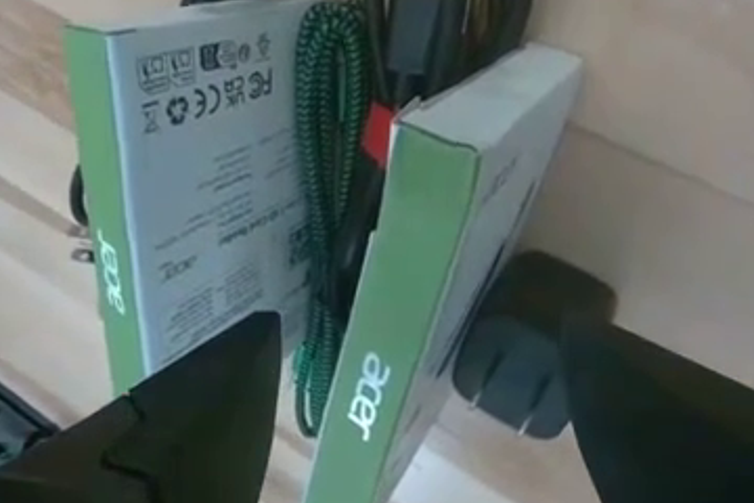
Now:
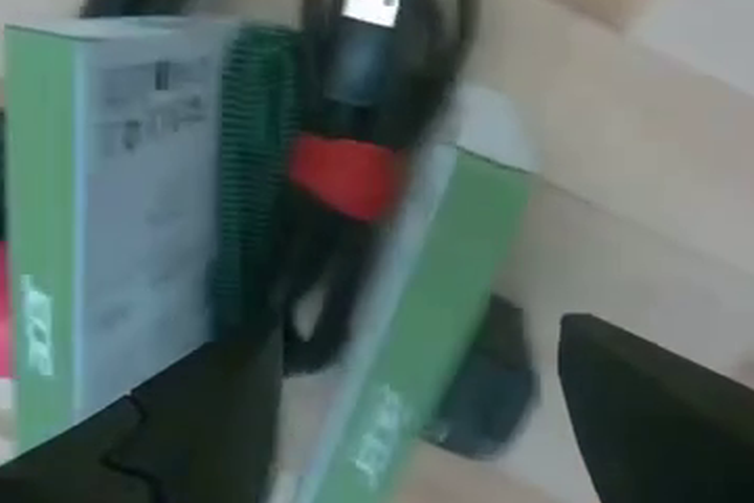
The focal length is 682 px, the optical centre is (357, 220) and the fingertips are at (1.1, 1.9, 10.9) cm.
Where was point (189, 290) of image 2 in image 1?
[269, 243]
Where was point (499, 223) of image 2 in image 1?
[450, 197]
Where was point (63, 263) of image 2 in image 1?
[120, 221]
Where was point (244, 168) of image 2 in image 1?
[316, 136]
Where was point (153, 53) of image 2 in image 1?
[198, 38]
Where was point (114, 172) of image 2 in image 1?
[162, 145]
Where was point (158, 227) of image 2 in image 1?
[224, 189]
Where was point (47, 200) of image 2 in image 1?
[105, 168]
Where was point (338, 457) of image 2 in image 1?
[333, 415]
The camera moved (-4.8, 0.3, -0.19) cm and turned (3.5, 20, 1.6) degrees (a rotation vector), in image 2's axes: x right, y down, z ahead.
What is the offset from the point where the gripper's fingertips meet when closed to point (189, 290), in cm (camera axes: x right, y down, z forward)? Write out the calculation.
In image 1: (269, 243)
Lens distortion: small
Without the rotation = (269, 243) rotated by (-3.5, -20, -1.6) degrees = (5, 297)
Disparity in x = 5 - 189 = -184 px
Pixels from centre = 5 - 357 = -352 px
Depth = (focal length * move right - pixels from centre * move ahead) / disparity = (682 * (-4.8) - (-352) * (-0.19)) / (-184) = (-3273.6 - 66.88) / (-184) = -3340.48 / (-184) = 18.2 cm
Right of the camera = (x - centre x) * depth / focal length = (189 - 357) * 18.2 / 682 = -4.5 cm
Down from the camera = (y - centre y) * depth / focal length = (290 - 220) * 18.2 / 682 = 1.9 cm
From the fingertips = (right, down, depth) - fingertips = (-4.5, 1.9, 18.2) - (1.1, 1.9, 10.9) = (-5.6, 0.0, 7.3) cm
Between the fingers? no
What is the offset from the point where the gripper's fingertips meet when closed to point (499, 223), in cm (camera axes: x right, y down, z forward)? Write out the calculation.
In image 1: (450, 197)
Lens distortion: small
Without the rotation = (450, 197) rotated by (-3.5, -20, -1.6) degrees = (209, 240)
Disparity in x = 209 - 499 = -290 px
Pixels from centre = 209 - 357 = -148 px
Depth = (focal length * move right - pixels from centre * move ahead) / disparity = (682 * (-4.8) - (-148) * (-0.19)) / (-290) = (-3273.6 - 28.12) / (-290) = -3301.72 / (-290) = 11.4 cm
Right of the camera = (x - centre x) * depth / focal length = (499 - 357) * 11.4 / 682 = 2.4 cm
Down from the camera = (y - centre y) * depth / focal length = (223 - 220) * 11.4 / 682 = 0.1 cm
From the fingertips = (right, down, depth) - fingertips = (2.4, 0.1, 11.4) - (1.1, 1.9, 10.9) = (1.3, -1.8, 0.5) cm
Between the fingers? maybe
